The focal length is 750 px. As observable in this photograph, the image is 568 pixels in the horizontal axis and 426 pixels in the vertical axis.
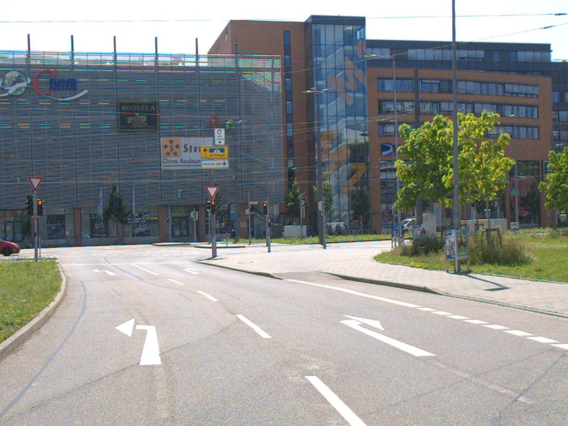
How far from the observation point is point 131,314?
14188 millimetres

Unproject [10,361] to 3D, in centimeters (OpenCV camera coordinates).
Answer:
(-332, 172, 894)

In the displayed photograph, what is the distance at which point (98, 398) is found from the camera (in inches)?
269

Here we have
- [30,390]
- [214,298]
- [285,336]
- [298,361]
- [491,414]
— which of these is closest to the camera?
[491,414]

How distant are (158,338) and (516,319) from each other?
606cm

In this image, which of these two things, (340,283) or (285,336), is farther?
(340,283)

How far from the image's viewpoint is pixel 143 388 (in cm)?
735

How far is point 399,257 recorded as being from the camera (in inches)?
1171

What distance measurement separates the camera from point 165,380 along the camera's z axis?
305 inches

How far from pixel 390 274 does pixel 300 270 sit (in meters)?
4.80

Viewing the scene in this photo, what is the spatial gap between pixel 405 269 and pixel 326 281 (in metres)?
3.04

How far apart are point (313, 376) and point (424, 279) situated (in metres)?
13.9

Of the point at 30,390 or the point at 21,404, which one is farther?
the point at 30,390

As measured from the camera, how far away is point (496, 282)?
19171 mm

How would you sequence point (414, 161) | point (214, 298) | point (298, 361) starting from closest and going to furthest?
point (298, 361), point (214, 298), point (414, 161)

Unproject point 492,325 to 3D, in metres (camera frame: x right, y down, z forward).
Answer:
(3.28, 1.69, 12.00)

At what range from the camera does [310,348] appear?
9963 millimetres

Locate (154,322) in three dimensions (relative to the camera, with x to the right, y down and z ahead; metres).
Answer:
(-2.24, 1.81, 12.92)

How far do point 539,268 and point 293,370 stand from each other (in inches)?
597

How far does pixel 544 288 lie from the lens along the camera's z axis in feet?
56.7

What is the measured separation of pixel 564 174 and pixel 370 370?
50.9 m

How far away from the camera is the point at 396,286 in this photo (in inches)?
819

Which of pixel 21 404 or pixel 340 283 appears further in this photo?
pixel 340 283
